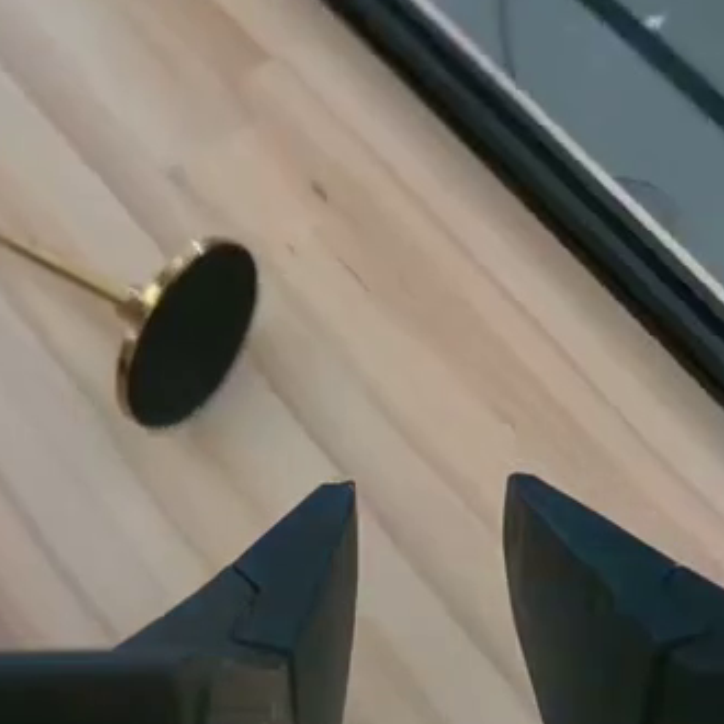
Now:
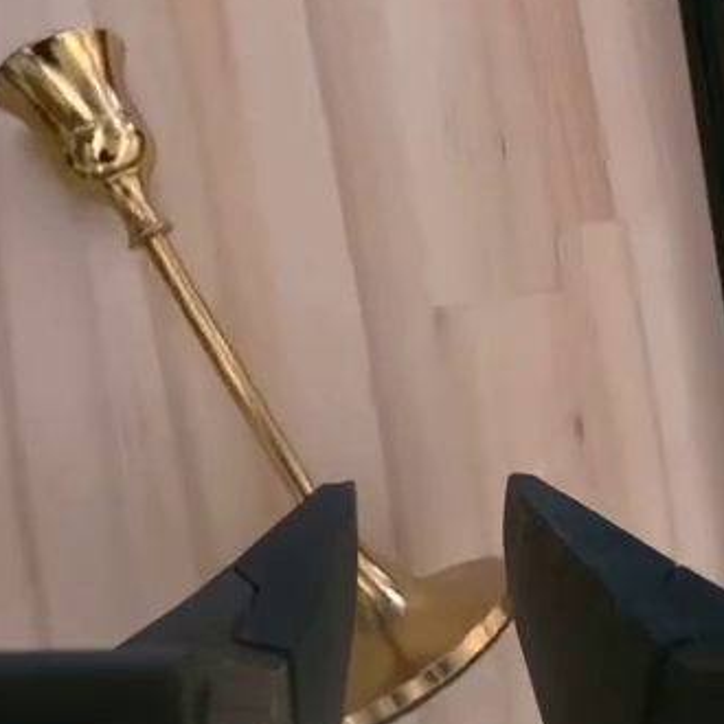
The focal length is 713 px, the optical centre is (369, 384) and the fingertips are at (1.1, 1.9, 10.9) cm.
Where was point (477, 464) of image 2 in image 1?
[250, 245]
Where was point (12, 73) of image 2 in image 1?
out of view
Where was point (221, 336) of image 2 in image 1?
[19, 241]
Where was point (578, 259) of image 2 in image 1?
[260, 93]
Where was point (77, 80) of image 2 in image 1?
out of view
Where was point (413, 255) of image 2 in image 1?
[134, 145]
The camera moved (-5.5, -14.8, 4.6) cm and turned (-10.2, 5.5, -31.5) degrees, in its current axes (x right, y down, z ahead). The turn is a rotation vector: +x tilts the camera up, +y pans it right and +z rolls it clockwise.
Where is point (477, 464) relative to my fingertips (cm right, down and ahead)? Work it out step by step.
Match in image 1: (250, 245)
Lens distortion: small
Corrected for the turn = (250, 245) rotated by (10.2, -5.5, 31.5) degrees = (306, 45)
Parallax in y = 45 − 464 = -419 px
Pixels from centre = 45 − 384 = -339 px
Depth = (focal length × move down − pixels from centre × move ahead) / parallax = (713 × (-14.8) − (-339) × 4.6) / (-419) = (-10552.4 − (-1559.4)) / (-419) = -8993 / (-419) = 21.5 cm
Right of the camera = (x − centre x) × depth / focal length = (477 − 369) × 21.5 / 713 = 3.3 cm
Down from the camera = (y − centre y) × depth / focal length = (464 − 384) × 21.5 / 713 = 2.4 cm
Offset = (right, down, depth) − fingertips = (3.3, 2.4, 21.5) − (1.1, 1.9, 10.9) = (2.2, 0.5, 10.6) cm
Between the fingers? no
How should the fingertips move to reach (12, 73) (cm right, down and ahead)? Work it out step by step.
Match in image 1: out of view, so can't triangulate
Depth ≈ 15.4 cm
Right of the camera = (x − centre x) × depth / focal length = (12 − 369) × 15.4 / 713 = -7.7 cm
Down from the camera = (y − centre y) × depth / focal length = (73 − 384) × 15.4 / 713 = -6.7 cm
Offset = (right, down, depth) − fingertips = (-7.7, -6.7, 15.4) − (1.1, 1.9, 10.9) = (-8.8, -8.6, 4.5) cm
Between the fingers? no
